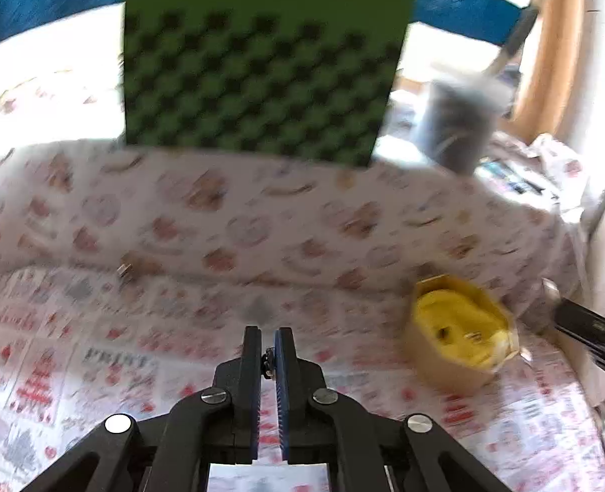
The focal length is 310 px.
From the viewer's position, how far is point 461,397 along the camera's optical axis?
0.234 metres

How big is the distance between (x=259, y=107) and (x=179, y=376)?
7.65 inches

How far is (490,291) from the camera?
1.191 feet

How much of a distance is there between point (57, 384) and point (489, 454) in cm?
35.9

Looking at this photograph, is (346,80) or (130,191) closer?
(346,80)

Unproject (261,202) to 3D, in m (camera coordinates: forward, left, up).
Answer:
(0.243, 0.033, 0.035)

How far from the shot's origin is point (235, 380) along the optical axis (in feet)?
0.288

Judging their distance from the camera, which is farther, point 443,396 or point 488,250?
point 488,250

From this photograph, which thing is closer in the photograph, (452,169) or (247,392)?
(247,392)

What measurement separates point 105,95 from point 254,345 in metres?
0.309

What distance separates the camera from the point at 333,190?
0.797 feet

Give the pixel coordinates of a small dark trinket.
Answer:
(266, 362)

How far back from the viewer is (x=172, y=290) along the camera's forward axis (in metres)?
0.263

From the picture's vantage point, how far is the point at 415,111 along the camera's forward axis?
317mm

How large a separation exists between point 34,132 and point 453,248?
1.397 feet

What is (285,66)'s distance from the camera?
0.518 ft

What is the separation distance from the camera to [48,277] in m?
0.233

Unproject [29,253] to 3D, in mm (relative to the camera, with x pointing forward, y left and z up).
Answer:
(232, 288, -5)
